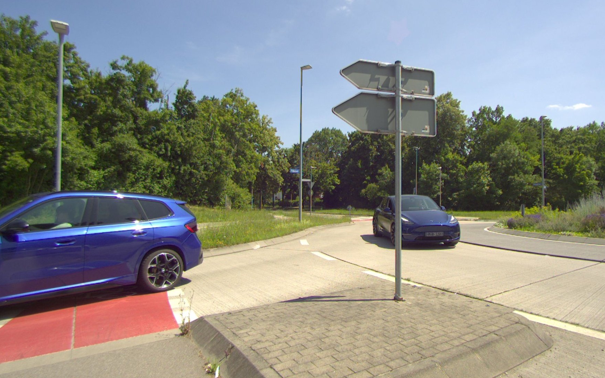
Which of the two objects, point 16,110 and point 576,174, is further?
point 576,174

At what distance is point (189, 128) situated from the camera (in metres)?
25.7

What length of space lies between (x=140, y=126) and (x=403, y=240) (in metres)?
19.7

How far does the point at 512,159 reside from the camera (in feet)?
155

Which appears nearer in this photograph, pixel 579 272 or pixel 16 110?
pixel 579 272

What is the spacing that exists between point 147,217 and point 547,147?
6385cm

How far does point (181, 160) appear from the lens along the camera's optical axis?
25.1 m

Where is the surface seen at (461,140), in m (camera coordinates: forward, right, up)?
(55.55, 26.04, 7.62)

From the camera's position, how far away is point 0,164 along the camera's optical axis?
556 inches

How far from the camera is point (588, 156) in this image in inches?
2313

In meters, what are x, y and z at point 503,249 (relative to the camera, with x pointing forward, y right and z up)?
(9.05, 5.37, -1.56)

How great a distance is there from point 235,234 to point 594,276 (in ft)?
29.8

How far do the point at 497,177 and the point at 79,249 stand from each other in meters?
52.8

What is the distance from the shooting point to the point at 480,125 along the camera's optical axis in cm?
5392

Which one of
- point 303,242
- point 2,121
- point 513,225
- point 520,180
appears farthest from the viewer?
point 520,180

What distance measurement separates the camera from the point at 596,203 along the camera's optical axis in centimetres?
1456

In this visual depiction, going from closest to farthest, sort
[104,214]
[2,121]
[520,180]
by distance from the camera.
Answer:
1. [104,214]
2. [2,121]
3. [520,180]

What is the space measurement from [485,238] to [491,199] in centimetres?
4321

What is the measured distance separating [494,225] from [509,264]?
339 inches

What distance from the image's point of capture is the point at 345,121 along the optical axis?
429cm

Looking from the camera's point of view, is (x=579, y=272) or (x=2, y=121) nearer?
(x=579, y=272)

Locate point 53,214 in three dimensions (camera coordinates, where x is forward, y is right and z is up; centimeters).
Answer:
(466, -339, -33)

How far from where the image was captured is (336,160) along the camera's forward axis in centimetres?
7403
